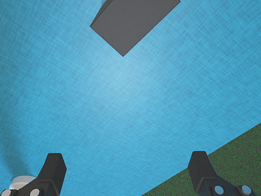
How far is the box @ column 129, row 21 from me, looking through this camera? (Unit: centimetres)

16.5 cm.

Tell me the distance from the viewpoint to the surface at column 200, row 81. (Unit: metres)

0.307 m.

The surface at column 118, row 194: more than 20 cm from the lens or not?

Yes.

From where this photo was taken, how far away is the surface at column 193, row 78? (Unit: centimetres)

30.5 cm.

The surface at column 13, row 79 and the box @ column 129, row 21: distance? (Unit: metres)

0.239 m.

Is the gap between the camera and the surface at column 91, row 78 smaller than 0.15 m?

No.

